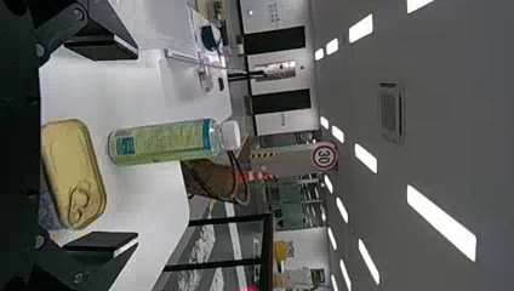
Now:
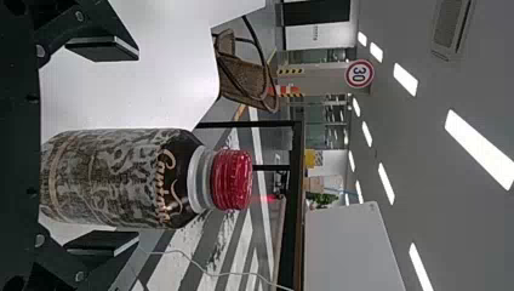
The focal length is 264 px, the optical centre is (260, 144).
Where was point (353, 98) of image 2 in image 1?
[324, 175]
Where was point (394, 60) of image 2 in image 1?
[354, 140]
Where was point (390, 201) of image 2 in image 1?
[376, 282]
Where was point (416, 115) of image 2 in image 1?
[382, 191]
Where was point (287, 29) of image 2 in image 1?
[257, 117]
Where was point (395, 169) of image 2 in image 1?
[374, 245]
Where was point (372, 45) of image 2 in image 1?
[334, 128]
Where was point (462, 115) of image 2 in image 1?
[419, 189]
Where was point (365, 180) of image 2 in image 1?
[348, 258]
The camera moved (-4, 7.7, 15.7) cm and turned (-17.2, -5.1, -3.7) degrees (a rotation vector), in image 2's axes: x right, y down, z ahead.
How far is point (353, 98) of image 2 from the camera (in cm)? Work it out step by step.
Same point in image 1: (324, 175)
Lens distortion: small
With the camera's turn undone = (324, 175) rotated by (17.2, 5.1, 3.7) degrees = (351, 100)
Parallax in x = 351 − 353 = -2 px, too small to triangulate
Depth ≈ 1015.8 cm
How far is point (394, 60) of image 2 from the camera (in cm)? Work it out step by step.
Same point in image 1: (354, 140)
Lens distortion: small
With the camera's turn undone = (354, 140) rotated by (17.2, 5.1, 3.7) degrees = (390, 64)
Parallax in x = 390 − 394 = -4 px, too small to triangulate
Depth ≈ 537.2 cm
